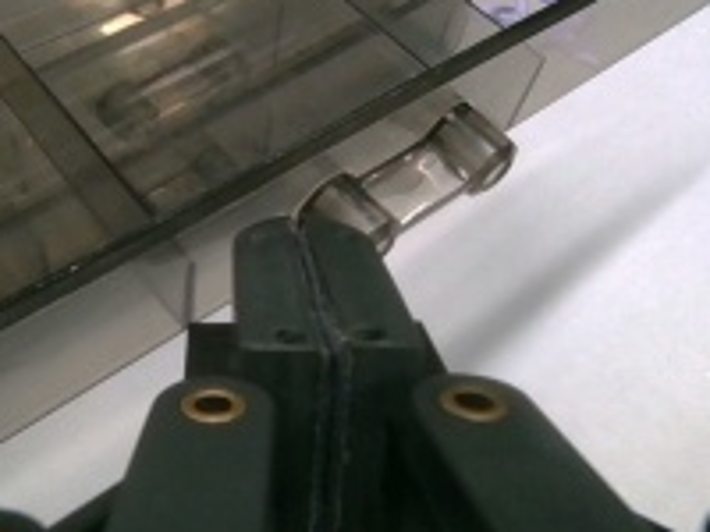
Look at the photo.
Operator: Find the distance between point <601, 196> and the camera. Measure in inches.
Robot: 9.6
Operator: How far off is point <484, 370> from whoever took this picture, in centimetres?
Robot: 20.1
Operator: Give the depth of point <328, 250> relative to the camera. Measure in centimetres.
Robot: 10.6
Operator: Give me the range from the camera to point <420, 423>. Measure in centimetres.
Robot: 7.4
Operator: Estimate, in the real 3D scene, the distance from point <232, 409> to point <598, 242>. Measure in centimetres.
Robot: 17.9
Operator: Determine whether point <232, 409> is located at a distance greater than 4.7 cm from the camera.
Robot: yes
